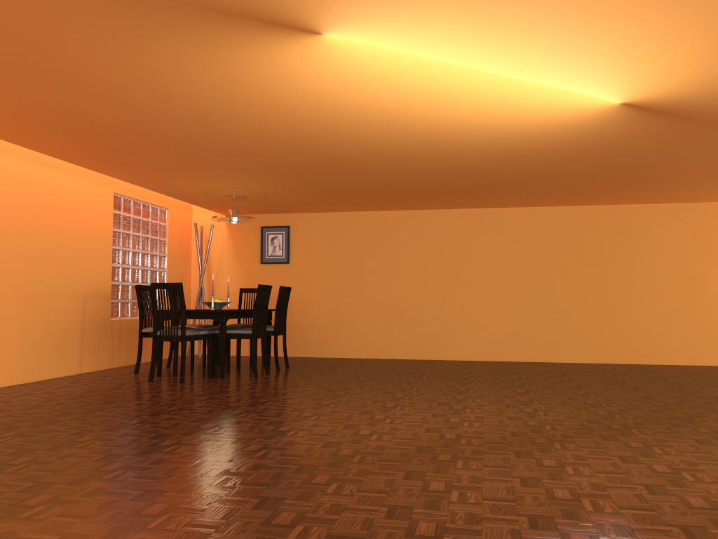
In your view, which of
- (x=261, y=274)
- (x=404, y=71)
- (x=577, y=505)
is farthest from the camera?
(x=261, y=274)

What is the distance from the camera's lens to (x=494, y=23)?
2.39 meters

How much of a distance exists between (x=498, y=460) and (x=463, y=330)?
4.50 metres

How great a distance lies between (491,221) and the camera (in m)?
7.01

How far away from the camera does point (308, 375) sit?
5524 mm

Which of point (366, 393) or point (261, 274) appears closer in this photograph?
point (366, 393)

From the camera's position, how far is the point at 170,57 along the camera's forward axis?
2.74 meters

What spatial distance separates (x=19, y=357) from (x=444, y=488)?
3.99 metres

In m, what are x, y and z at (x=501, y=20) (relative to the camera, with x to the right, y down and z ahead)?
(0.54, -0.95, 2.36)

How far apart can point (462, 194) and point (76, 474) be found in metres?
4.61

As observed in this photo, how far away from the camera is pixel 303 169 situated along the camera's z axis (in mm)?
5018

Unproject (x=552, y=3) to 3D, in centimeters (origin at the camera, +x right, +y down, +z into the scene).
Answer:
(69, -95, 223)

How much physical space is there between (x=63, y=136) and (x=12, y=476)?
2479 millimetres

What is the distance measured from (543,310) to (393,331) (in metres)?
1.69

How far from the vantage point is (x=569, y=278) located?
6.81 metres

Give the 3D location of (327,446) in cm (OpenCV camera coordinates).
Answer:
(-14, 79, 279)

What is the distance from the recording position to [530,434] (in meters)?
3.06

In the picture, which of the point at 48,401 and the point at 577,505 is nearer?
the point at 577,505

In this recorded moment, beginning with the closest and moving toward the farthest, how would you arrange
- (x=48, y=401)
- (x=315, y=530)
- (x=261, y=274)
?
(x=315, y=530) < (x=48, y=401) < (x=261, y=274)

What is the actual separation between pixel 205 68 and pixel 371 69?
0.76 meters

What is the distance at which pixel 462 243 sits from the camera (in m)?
7.06

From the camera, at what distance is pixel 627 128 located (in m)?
3.80
